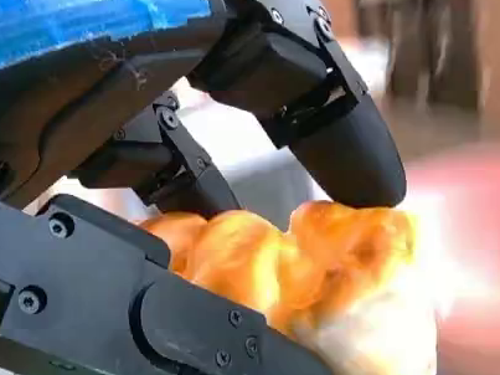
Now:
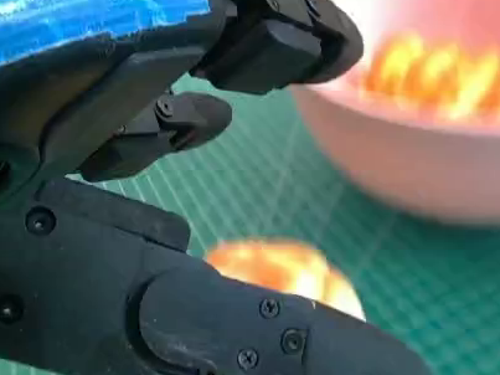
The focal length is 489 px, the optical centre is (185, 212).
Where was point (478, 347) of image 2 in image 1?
out of view
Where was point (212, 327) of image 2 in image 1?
moved
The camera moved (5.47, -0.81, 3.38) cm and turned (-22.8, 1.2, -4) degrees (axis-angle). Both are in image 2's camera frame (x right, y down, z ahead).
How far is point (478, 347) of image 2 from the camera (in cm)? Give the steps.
Match in image 1: out of view, so can't triangulate
Depth by eye ~ 20.9 cm
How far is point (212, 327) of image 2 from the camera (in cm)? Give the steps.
Match in image 1: it moved, so can't triangulate
Depth by eye ~ 9.1 cm
